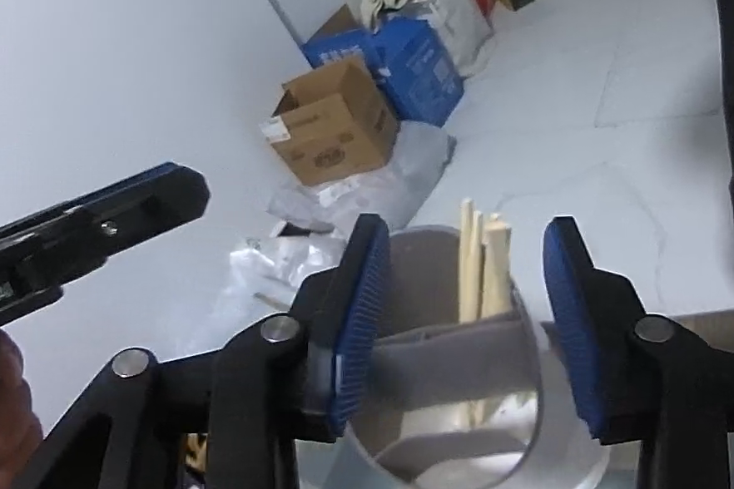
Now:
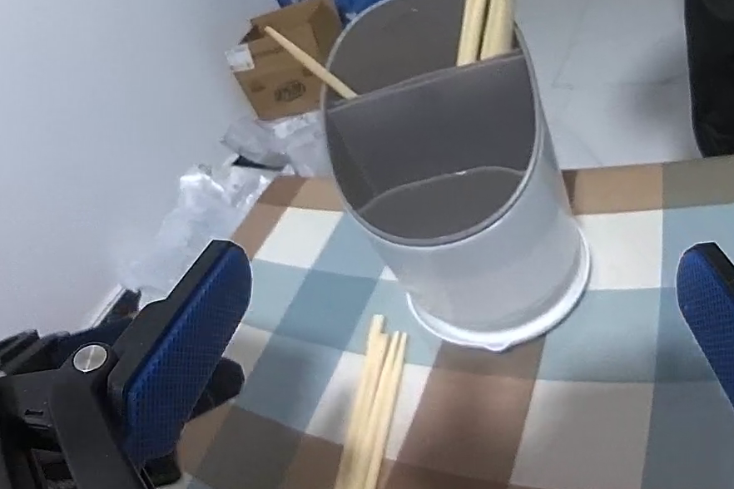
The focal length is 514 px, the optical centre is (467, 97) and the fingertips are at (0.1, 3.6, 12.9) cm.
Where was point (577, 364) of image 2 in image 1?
out of view
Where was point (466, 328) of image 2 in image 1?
out of view
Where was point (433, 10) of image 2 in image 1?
[427, 248]
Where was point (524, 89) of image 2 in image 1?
[524, 350]
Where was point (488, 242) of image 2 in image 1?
out of view
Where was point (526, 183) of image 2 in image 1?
[530, 448]
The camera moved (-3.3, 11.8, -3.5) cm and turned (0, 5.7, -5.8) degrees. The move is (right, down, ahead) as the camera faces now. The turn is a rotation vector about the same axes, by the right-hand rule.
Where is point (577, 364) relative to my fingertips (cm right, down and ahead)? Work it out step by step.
Match in image 1: out of view, so can't triangulate
Depth ≈ 24.4 cm
Right of the camera ≈ 5.8 cm
Down from the camera ≈ 14.3 cm
Offset = (right, down, depth) - fingertips = (5.8, 14.3, 24.4) - (0.1, 3.6, 12.9) = (5.7, 10.7, 11.5) cm
Between the fingers? no
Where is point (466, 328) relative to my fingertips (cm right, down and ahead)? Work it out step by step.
Match in image 1: out of view, so can't triangulate
Depth ≈ 25.9 cm
Right of the camera ≈ -0.1 cm
Down from the camera ≈ 12.6 cm
Offset = (right, down, depth) - fingertips = (-0.1, 12.6, 25.9) - (0.1, 3.6, 12.9) = (-0.2, 9.0, 13.0) cm
Between the fingers? no
